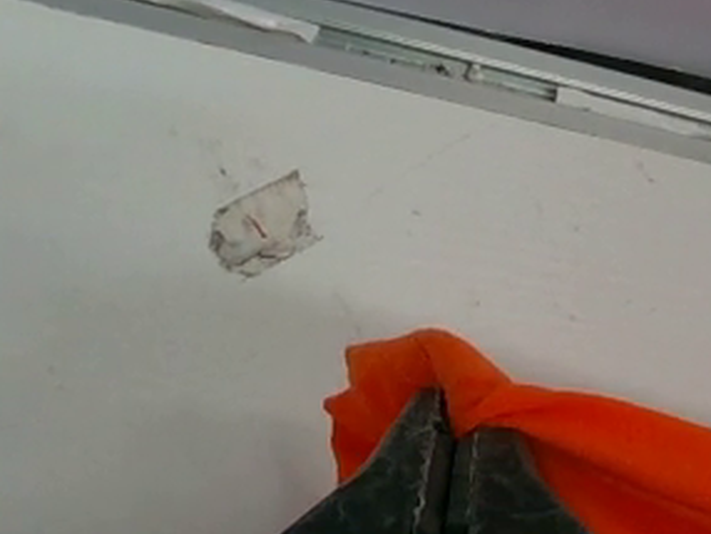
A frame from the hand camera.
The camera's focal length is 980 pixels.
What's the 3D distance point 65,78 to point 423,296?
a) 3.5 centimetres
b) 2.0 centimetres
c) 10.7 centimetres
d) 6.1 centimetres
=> c)
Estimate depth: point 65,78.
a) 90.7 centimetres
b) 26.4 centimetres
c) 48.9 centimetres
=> b)
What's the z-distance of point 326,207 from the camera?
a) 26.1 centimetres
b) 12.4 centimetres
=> a)
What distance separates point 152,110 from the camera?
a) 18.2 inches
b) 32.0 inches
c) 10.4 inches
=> c)
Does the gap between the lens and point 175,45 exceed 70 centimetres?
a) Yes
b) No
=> b)
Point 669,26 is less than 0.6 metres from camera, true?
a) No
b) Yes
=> b)
